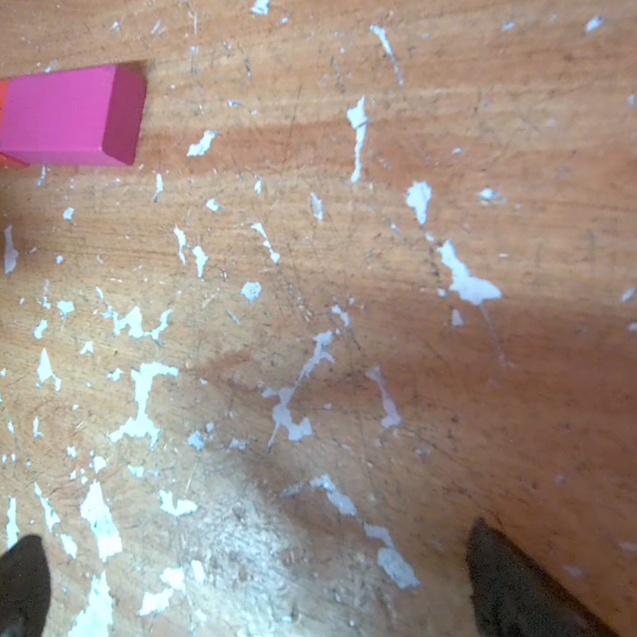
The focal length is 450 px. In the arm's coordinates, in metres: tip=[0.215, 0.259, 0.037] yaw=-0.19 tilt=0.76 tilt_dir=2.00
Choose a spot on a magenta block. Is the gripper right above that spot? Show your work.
Magenta block: pixel (72, 113)
Going straight down, the gripper lands at: (311, 523)
Error right in the picture ≈ -0.082 m
Error up in the picture ≈ 0.122 m
Picture right, in the arm's axes = (cos(yaw), sin(yaw)) = (cos(-0.19), sin(-0.19)) = (0.982, -0.189)
Picture up, in the arm's axes = (-sin(yaw), cos(yaw)) = (0.189, 0.982)
Move = error right × picture right + error up × picture up = -0.082 × (0.982, -0.189) + 0.122 × (0.189, 0.982) = (-0.057, 0.135) m
Goal = tip + move = (0.215, 0.259) + (-0.057, 0.135) = (0.158, 0.394) m
Length of the move = √((-0.057)² + 0.135²) = 0.147 m
Lined up (within 0.02 m)? 0.147 ≥ 0.02, so no
